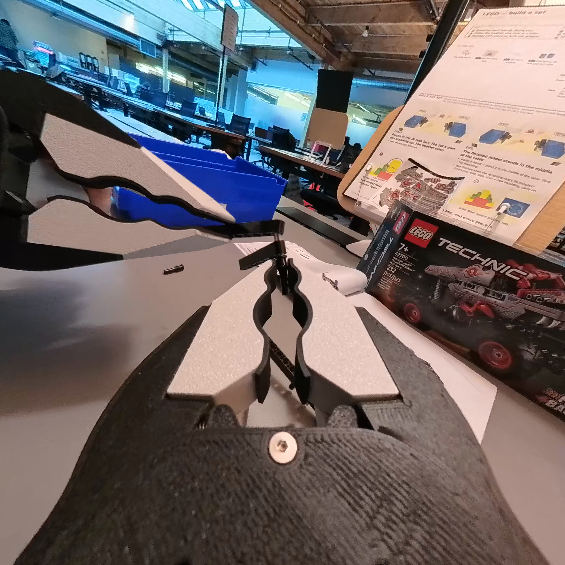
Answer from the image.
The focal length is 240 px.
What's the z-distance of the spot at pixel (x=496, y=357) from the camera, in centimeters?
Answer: roughly 28.0 centimeters
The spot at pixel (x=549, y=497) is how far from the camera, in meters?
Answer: roughly 0.180 meters
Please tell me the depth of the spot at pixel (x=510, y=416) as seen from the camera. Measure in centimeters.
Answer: roughly 23.9 centimeters
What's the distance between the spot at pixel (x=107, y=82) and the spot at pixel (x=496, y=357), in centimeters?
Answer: roughly 705.7 centimeters
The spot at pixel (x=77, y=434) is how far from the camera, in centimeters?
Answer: roughly 13.7 centimeters
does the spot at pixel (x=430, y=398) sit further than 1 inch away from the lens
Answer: yes
